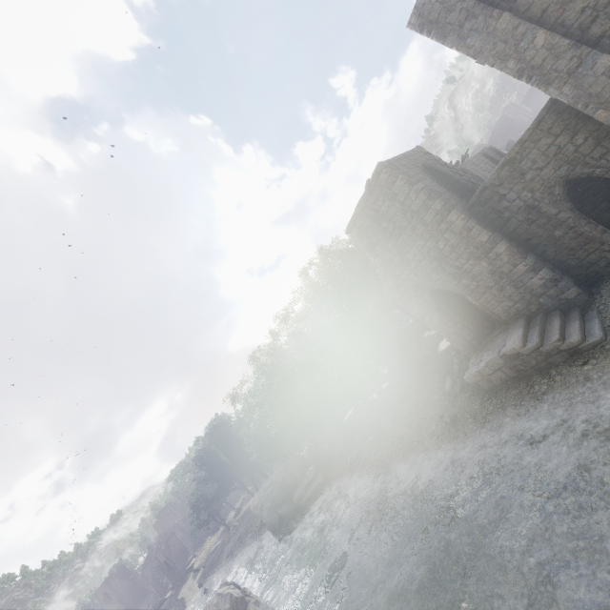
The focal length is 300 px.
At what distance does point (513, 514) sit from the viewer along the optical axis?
10.1m

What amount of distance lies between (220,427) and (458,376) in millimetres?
36321

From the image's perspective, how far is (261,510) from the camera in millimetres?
29906

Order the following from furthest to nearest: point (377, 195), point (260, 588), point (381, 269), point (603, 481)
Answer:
point (260, 588), point (381, 269), point (377, 195), point (603, 481)

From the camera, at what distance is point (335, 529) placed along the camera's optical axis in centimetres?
2066

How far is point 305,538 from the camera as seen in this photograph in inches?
938

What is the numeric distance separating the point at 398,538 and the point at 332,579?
19.8 ft

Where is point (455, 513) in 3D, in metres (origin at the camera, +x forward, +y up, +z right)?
(12.29, -8.39, 6.05)

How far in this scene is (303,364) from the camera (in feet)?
92.3

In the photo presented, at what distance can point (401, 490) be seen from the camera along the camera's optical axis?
16.4m

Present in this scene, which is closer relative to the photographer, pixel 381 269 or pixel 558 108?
pixel 558 108

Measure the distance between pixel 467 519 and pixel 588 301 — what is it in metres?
10.1

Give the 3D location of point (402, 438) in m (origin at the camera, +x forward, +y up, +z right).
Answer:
(19.38, -8.51, 6.21)

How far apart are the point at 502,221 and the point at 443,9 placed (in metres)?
8.47

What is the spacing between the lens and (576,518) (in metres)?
8.41

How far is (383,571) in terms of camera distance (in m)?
13.7

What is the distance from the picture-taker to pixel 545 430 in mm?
11008

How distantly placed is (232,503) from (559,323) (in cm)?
7697

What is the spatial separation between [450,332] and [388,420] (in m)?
8.72

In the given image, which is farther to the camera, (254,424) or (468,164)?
(254,424)

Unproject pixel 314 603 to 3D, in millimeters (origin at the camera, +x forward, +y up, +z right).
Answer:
(17047, -16701, 506)

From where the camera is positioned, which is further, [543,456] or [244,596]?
[244,596]

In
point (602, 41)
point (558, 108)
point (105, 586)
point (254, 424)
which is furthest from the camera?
point (105, 586)
